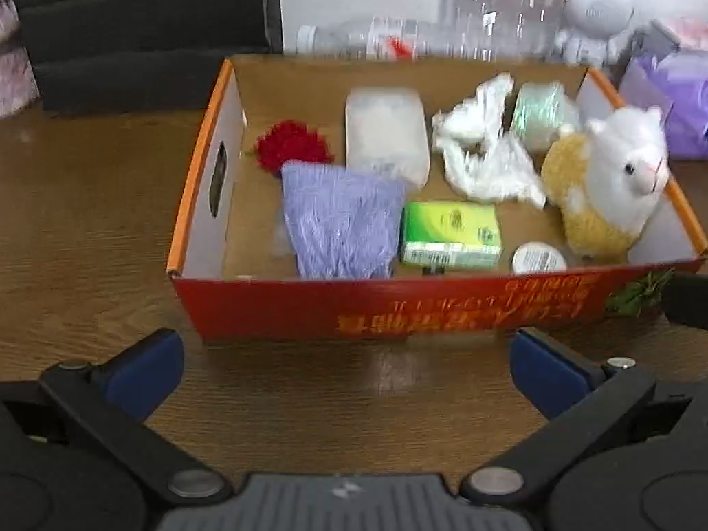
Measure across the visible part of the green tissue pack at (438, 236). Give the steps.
True size ≈ 6.7 cm
Opposite edges: (401, 236), (500, 236)
Size in the image = 500 − 401 = 99 px
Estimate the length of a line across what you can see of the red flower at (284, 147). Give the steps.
True size ≈ 5.6 cm
Opposite edges: (256, 156), (324, 137)
Size in the image = √((324 − 256)² + (156 − 137)²) = 71 px
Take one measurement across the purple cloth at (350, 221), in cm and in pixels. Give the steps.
True size ≈ 7.8 cm
Opposite edges: (284, 221), (401, 221)
Size in the image = 401 − 284 = 117 px
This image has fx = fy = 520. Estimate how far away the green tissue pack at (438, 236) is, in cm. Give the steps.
Distance = focal length × true size / size in the image = 520 × 6.7 / 99 = 35.2 cm
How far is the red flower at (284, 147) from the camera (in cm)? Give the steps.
Distance = focal length × true size / size in the image = 520 × 5.6 / 71 = 41.0 cm
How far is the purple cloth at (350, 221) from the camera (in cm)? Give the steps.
Distance = focal length × true size / size in the image = 520 × 7.8 / 117 = 34.7 cm
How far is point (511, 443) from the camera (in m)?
0.263
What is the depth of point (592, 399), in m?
0.079
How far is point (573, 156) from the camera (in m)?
0.351
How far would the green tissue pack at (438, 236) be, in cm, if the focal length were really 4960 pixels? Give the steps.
Distance = focal length × true size / size in the image = 4960 × 6.7 / 99 = 335.7 cm
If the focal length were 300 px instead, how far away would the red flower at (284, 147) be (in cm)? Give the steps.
Distance = focal length × true size / size in the image = 300 × 5.6 / 71 = 23.7 cm
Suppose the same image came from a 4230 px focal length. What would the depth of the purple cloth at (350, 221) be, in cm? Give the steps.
Distance = focal length × true size / size in the image = 4230 × 7.8 / 117 = 282.0 cm
